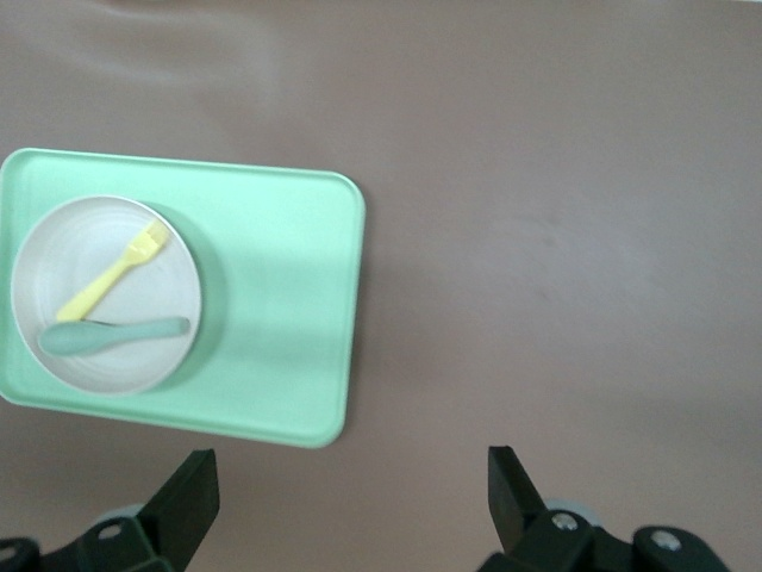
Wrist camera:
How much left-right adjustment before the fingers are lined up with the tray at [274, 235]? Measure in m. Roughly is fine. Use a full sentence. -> To line the gripper up with the tray at [274, 235], it needs to move 0.09 m to the left.
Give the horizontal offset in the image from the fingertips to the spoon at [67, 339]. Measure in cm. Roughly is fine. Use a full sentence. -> The left/right displacement of the spoon at [67, 339] relative to the tool tip is 30 cm to the left.
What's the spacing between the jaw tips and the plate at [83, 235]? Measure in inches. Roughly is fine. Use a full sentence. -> Measured at the fingertips, my distance to the plate at [83, 235] is 17 in.
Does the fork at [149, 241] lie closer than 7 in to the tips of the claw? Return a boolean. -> False
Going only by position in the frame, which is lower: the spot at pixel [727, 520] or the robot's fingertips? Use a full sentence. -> The spot at pixel [727, 520] is lower in the frame.
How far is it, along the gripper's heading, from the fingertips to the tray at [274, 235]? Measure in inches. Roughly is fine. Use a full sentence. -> Along where the gripper points, the separation between its tips and the tray at [274, 235] is 12 in.
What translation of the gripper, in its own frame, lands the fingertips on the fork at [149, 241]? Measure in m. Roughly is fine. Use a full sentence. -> Go 0.22 m to the left, 0.07 m up and 0.30 m forward.
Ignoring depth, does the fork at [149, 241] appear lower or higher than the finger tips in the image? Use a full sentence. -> In the image, the fork at [149, 241] appears higher than the finger tips.
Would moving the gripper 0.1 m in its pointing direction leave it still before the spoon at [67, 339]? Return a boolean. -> True
